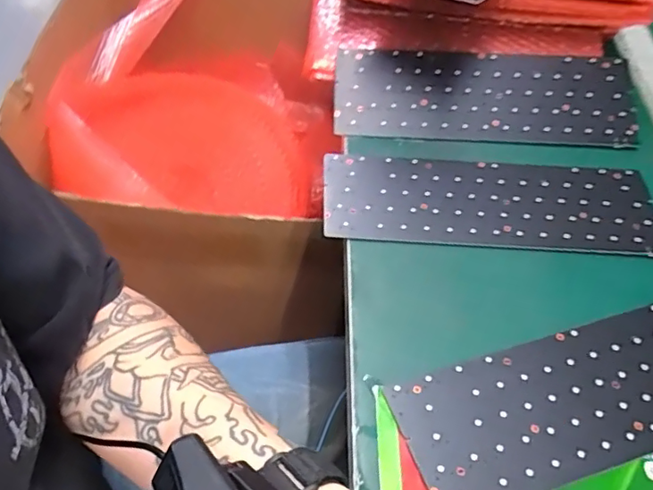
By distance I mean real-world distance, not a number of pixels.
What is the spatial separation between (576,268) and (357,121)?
0.231m

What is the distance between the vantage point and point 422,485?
1.124 feet

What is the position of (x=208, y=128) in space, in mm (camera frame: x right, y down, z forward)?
(-212, -206, 952)

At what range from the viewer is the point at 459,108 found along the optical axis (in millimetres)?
547

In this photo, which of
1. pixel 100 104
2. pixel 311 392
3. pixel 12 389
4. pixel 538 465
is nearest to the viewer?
pixel 12 389

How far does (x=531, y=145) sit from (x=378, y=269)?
0.205 meters

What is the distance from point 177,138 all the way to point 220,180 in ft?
0.363

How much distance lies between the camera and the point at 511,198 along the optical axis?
0.496 meters

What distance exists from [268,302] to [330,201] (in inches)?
13.08

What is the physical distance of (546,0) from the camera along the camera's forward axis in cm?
56.9

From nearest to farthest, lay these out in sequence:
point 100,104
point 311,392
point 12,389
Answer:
point 12,389, point 311,392, point 100,104

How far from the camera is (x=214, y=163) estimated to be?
0.931m

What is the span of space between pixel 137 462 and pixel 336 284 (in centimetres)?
44.4

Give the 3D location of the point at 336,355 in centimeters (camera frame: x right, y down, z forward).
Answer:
(0.9, 12.1, 59.2)

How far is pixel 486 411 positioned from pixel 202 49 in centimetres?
112.0

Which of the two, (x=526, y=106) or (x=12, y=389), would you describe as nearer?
(x=12, y=389)

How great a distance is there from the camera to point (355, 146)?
51.7 centimetres

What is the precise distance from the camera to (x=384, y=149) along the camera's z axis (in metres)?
0.518

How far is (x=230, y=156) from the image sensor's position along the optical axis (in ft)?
3.071

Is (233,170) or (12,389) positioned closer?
(12,389)

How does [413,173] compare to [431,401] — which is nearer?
[431,401]

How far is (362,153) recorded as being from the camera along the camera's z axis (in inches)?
20.16

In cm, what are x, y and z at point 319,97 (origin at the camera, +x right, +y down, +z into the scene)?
(-2.1, -32.1, 120.5)
